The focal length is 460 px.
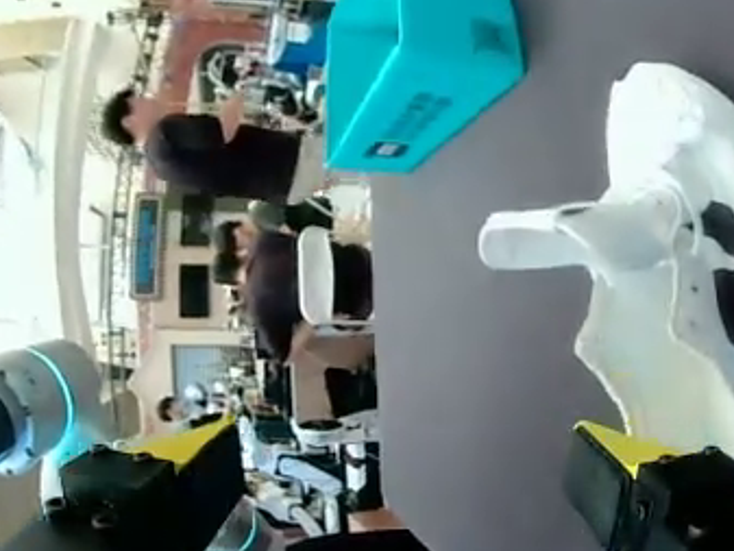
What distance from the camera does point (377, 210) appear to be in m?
0.932

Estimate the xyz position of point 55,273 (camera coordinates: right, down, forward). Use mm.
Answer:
(-5288, 1, 6463)

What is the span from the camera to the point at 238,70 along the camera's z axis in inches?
235.91

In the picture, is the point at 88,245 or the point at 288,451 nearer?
the point at 288,451

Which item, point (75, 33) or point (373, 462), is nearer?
point (373, 462)

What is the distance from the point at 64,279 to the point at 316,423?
654.5 centimetres

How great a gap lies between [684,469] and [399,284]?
748mm

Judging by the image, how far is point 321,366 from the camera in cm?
251.4

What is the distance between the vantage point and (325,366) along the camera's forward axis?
8.208 ft

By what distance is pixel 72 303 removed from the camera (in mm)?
6691

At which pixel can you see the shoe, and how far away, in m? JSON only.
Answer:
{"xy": [691, 286], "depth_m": 0.159}

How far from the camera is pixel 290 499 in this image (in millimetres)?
4170

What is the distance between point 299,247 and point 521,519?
64.23 inches

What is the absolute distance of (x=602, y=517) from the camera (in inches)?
3.25

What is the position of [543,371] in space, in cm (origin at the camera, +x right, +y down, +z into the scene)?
(17.0, 9.4, 41.5)

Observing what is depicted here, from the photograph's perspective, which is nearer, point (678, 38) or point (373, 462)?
point (678, 38)

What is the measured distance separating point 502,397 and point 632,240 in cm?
36.5

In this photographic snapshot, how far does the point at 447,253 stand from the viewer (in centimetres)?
62.0
